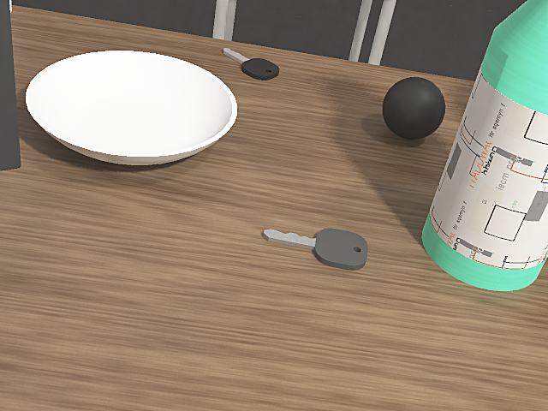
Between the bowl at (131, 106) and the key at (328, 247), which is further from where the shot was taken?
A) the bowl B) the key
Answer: A) the bowl
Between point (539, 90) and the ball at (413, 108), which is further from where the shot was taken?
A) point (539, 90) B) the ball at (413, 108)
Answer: B) the ball at (413, 108)
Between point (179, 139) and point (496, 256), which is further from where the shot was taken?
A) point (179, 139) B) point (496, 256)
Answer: A) point (179, 139)
